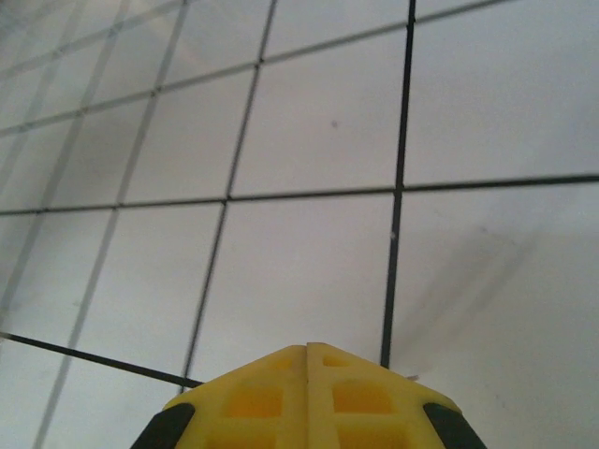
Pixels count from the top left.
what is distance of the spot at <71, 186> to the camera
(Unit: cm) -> 30.3
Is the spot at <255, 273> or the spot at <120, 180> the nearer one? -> spot at <255, 273>
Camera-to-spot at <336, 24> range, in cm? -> 22.6
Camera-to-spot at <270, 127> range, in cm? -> 22.1
